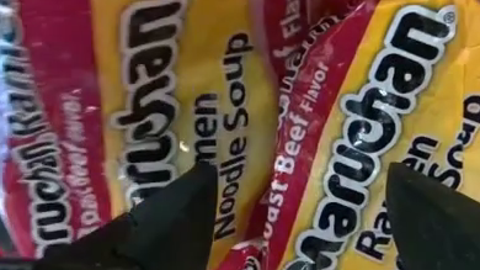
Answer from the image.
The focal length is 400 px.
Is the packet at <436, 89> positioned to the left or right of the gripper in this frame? right
